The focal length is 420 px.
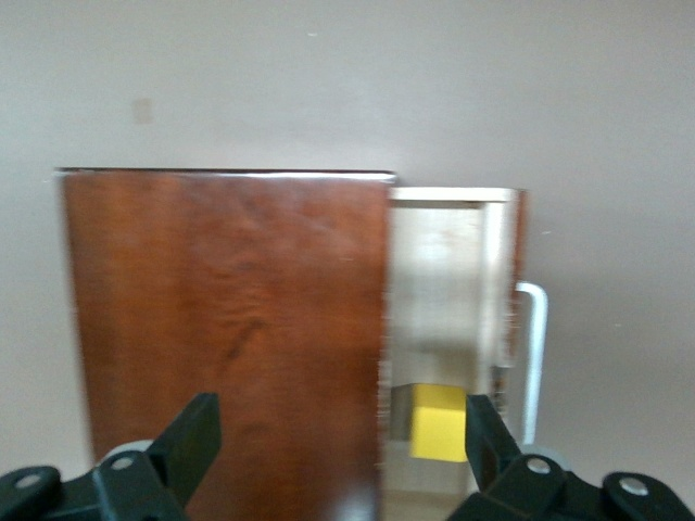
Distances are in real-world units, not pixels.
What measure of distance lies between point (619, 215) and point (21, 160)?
74.8 cm

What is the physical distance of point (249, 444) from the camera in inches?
13.72

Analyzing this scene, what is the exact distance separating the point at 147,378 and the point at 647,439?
1.900 ft

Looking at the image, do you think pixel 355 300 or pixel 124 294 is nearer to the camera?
pixel 355 300

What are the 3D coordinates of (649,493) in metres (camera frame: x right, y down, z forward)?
(0.065, 0.050, 0.091)

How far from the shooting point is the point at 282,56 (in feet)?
1.594

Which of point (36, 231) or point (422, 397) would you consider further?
point (36, 231)

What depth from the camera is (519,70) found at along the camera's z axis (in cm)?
45.8

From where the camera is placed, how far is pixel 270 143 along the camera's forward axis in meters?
0.506

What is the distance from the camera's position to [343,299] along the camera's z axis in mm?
315

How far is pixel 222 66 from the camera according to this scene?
0.496 meters

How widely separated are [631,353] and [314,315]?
1.358 ft

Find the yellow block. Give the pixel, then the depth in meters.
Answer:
(441, 420), 0.362 meters

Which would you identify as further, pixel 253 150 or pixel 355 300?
pixel 253 150

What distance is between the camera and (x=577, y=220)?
481 millimetres

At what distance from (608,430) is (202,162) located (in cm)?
60.9

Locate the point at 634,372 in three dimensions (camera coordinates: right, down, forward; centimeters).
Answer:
(34.4, 13.1, 50.6)

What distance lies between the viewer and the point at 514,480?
10.0 centimetres
